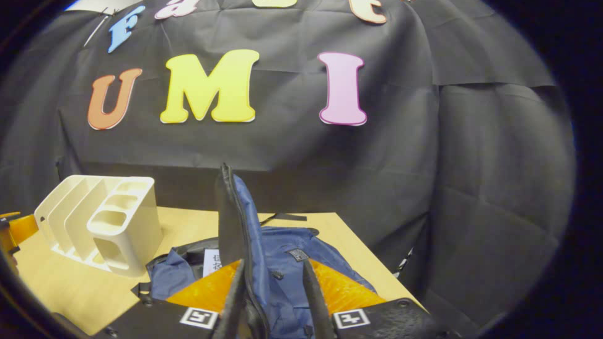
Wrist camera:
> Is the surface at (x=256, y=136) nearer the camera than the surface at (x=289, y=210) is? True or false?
true
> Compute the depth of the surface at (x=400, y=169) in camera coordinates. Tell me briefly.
The surface at (x=400, y=169) sits about 73 centimeters away.
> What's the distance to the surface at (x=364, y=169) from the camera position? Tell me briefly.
Somewhere near 73 centimeters.
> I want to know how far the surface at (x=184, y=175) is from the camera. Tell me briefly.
The surface at (x=184, y=175) sits about 65 centimeters away.
